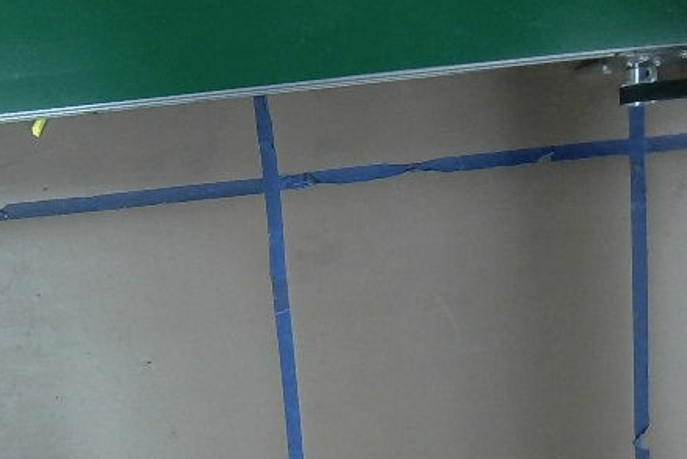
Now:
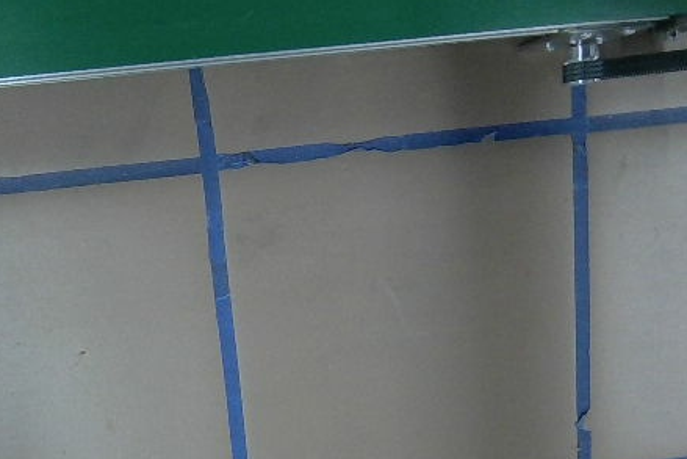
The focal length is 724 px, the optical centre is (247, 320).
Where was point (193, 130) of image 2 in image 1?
[256, 153]
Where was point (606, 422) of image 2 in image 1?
[665, 441]
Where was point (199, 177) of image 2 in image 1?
[262, 197]
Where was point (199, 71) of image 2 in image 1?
[263, 97]
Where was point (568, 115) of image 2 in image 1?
[626, 136]
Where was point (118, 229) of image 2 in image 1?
[184, 246]
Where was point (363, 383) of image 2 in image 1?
[419, 397]
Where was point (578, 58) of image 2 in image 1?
[635, 81]
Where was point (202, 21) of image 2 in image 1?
[268, 50]
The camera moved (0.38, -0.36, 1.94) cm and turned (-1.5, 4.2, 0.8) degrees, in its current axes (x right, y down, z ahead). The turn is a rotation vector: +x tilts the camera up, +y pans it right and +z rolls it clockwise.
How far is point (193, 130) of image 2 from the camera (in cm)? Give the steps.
In image 1: (256, 153)
Lens distortion: small
Corrected for the turn = (256, 153) rotated by (1.5, -4.2, -0.8) degrees = (200, 133)
Disparity in x = 200 - 193 = 7 px, too small to triangulate
Depth by eye ~ 45.1 cm
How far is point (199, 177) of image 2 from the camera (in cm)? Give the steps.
In image 1: (262, 197)
Lens distortion: small
Corrected for the turn = (262, 197) rotated by (1.5, -4.2, -0.8) degrees = (207, 177)
Disparity in x = 207 - 199 = 8 px, too small to triangulate
Depth by eye ~ 45.6 cm
